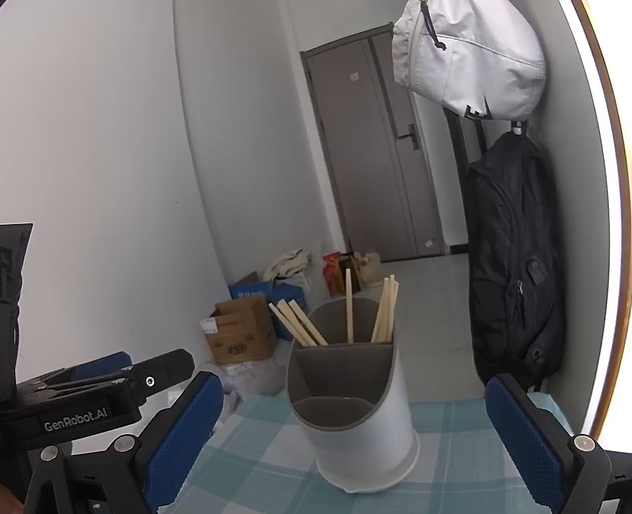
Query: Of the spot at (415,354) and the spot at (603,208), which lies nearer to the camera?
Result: The spot at (603,208)
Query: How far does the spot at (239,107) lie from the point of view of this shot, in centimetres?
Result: Approximately 176.1 centimeters
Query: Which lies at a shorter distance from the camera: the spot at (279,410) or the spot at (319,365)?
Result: The spot at (319,365)
